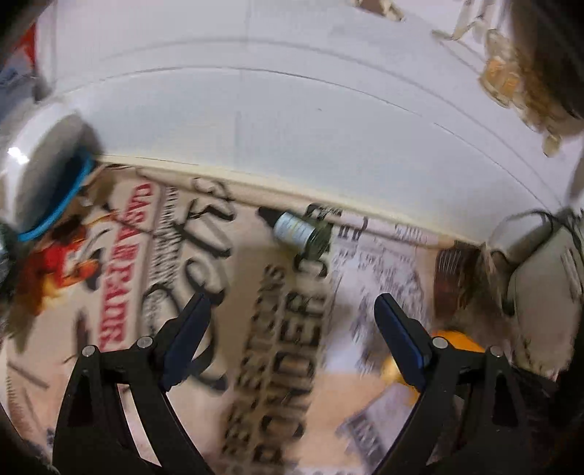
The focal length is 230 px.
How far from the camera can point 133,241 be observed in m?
0.226

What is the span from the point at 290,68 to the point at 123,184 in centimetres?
28.7

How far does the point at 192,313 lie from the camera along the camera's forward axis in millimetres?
92

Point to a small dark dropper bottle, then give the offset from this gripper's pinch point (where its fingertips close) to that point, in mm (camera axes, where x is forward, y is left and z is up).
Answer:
(299, 230), offset (93, -7, 39)

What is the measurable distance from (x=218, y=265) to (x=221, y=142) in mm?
136

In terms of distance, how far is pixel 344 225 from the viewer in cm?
26.4

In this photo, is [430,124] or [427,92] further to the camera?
[430,124]

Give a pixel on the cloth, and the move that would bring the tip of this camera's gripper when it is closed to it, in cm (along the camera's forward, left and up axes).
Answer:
(256, 329), offset (7.1, 3.5, -5.6)

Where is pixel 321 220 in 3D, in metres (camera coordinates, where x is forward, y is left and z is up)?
(0.257, -0.033, 0.017)

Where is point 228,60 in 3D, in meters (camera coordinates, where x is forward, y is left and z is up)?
(0.151, 0.058, 0.158)

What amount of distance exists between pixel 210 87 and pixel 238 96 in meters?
0.032

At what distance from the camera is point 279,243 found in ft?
0.861

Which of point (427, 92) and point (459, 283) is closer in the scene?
point (427, 92)

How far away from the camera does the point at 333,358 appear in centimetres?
19.5

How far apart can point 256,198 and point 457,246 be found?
0.297m

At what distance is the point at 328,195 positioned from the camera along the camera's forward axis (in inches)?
10.36

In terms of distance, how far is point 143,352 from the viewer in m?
0.061

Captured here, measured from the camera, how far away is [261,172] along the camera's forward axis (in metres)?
0.253

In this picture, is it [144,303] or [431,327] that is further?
[431,327]
